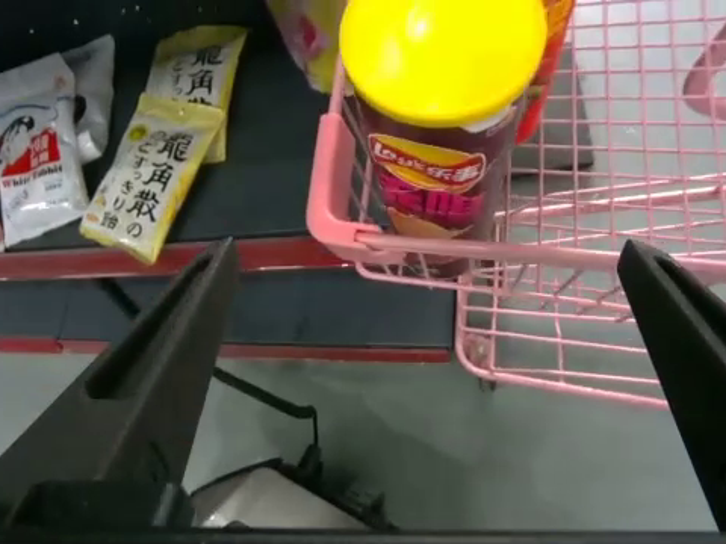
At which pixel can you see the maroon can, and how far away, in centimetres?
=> (434, 136), 17.1 cm
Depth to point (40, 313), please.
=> Approximately 114.9 cm.
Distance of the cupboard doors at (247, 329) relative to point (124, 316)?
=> No cupboard doors in this image.
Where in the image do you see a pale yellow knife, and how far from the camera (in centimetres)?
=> Not in frame.
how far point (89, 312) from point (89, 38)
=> Approximately 62.4 cm.
